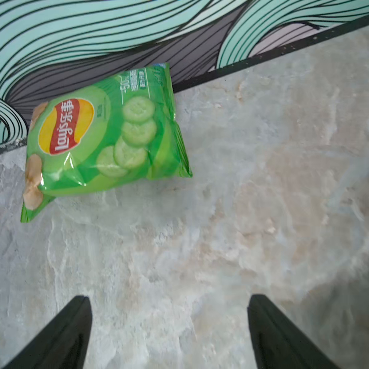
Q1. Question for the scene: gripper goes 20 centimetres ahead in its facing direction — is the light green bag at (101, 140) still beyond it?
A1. no

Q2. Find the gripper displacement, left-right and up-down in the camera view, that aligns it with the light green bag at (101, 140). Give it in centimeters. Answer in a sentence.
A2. The lateral and vertical move bringing the gripper in line with the light green bag at (101, 140) is 7.3 centimetres left and 3.0 centimetres up.

